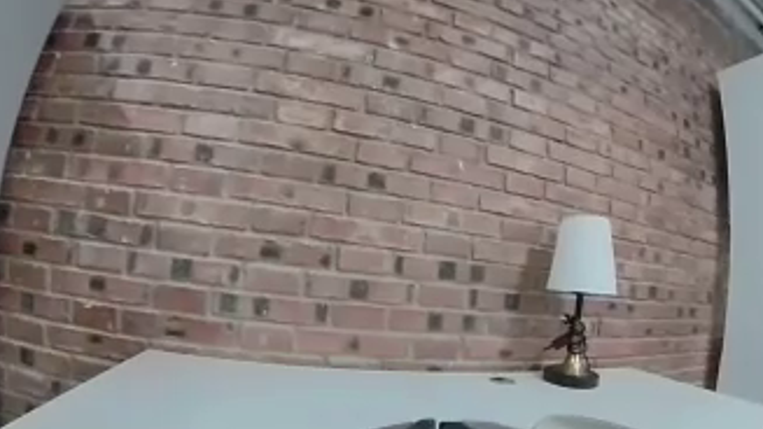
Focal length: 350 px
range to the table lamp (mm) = 716
